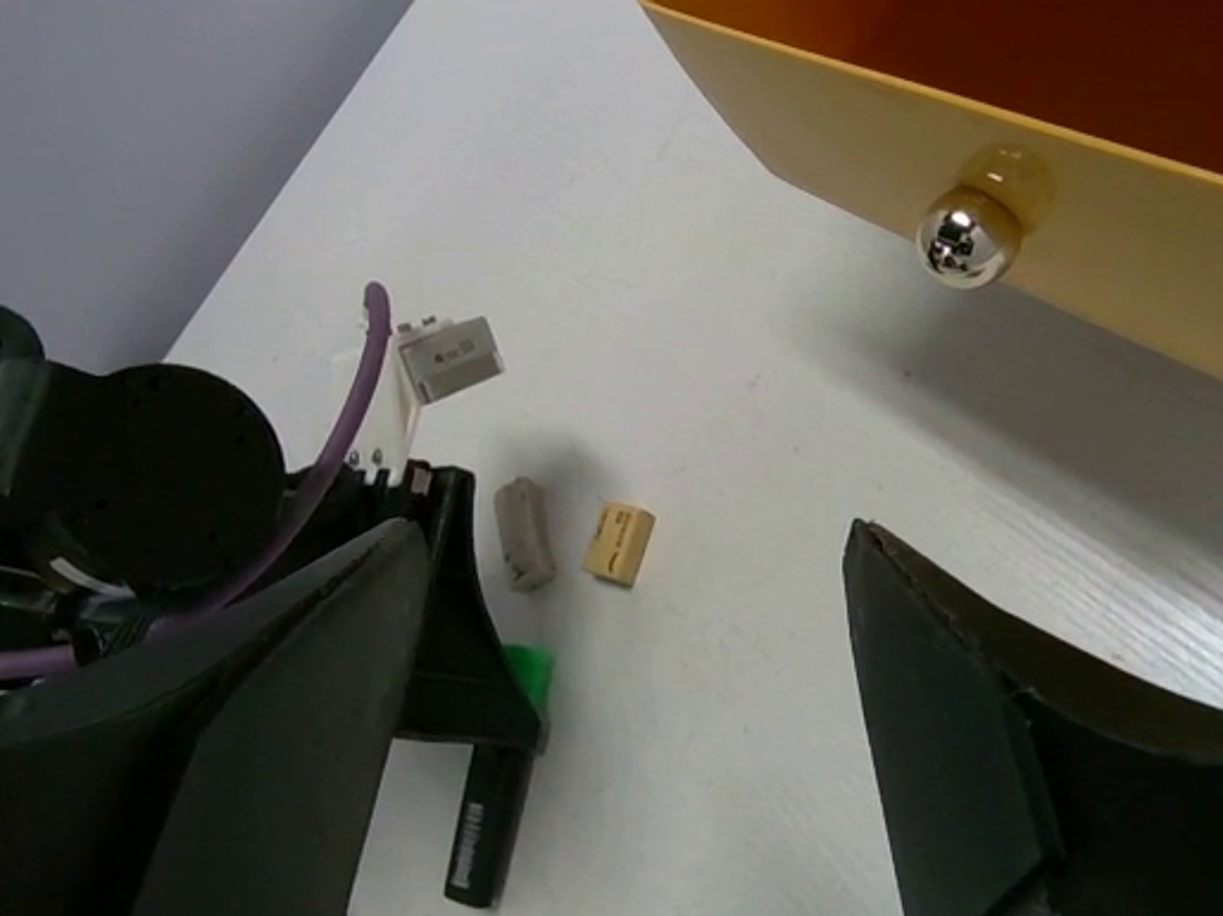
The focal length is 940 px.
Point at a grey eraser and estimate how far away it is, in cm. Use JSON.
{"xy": [517, 500], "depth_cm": 44.7}
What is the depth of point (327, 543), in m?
0.31
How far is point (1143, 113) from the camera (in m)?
0.24
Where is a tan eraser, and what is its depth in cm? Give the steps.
Pixel: (622, 536)
Edges: (607, 579), (631, 507)
Size in pixels = √((631 − 607)² + (579 − 507)²) = 76 px
Actual size ≈ 3.3 cm
Depth = focal length × actual size / size in pixels = 940 × 3.3 / 76 = 40.8 cm
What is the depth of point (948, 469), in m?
0.34
